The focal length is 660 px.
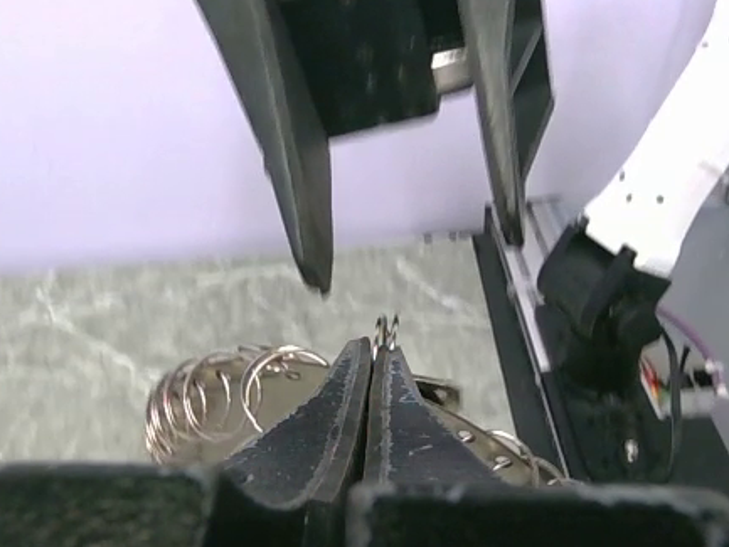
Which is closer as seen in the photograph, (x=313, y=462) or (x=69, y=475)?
(x=69, y=475)

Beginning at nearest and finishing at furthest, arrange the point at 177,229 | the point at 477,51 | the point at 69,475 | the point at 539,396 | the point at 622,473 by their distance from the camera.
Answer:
the point at 69,475, the point at 477,51, the point at 622,473, the point at 539,396, the point at 177,229

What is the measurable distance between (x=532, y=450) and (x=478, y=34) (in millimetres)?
429

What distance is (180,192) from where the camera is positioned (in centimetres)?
77.5

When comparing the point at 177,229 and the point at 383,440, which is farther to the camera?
the point at 177,229

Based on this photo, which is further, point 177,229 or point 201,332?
point 177,229

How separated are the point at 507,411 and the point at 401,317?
6.06 inches

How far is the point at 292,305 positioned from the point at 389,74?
1.655ft

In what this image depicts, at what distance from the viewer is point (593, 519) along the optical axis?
31 mm

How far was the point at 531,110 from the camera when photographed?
19.6 centimetres

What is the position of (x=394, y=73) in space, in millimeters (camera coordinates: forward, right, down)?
(200, 9, -61)

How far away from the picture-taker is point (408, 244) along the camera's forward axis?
754mm

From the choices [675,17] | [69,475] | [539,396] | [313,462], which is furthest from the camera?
[675,17]

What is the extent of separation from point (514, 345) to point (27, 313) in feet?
1.682

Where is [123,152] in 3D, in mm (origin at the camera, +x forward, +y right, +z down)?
(743, -265, -134)

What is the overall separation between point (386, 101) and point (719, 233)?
2.086 feet

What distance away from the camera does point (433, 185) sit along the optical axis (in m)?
0.780

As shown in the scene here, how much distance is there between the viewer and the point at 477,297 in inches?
26.47

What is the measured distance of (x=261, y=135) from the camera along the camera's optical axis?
160 mm

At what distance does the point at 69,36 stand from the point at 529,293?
1.718 feet

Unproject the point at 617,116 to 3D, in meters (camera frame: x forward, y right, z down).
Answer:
(0.728, 0.285, -0.177)

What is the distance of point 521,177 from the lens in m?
0.157

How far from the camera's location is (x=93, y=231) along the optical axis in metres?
0.806
